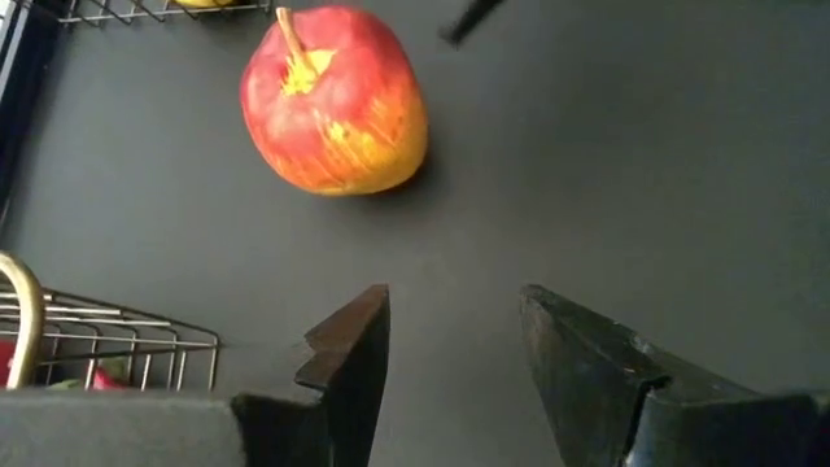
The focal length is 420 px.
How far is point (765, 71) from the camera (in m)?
0.21
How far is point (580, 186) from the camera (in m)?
0.21
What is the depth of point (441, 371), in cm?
20.1
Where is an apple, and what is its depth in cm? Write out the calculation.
Position in the image: (330, 90)
Endpoints: (242, 105), (420, 96)
Size in pixels = √((420 - 242)² + (105 - 96)²) = 178 px
Physical size ≈ 6.9 cm
Distance = focal length × physical size / size in pixels = 420 × 6.9 / 178 = 16.3 cm
